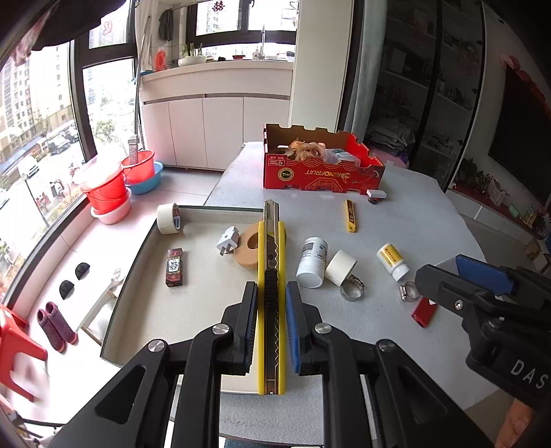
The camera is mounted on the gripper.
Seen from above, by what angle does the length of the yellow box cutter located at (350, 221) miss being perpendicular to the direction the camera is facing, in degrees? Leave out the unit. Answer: 81
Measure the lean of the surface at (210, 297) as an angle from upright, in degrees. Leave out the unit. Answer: 88
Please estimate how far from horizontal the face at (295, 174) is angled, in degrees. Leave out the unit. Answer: 88
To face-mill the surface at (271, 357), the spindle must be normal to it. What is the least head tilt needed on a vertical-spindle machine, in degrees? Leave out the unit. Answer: 30
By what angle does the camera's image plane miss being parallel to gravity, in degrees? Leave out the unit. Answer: 42
